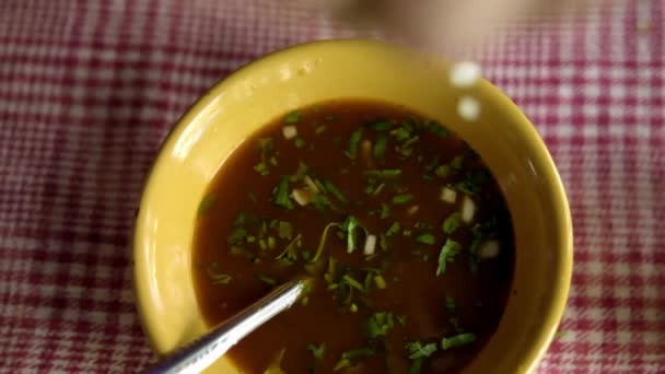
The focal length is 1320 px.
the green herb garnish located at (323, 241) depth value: 15.5 inches.
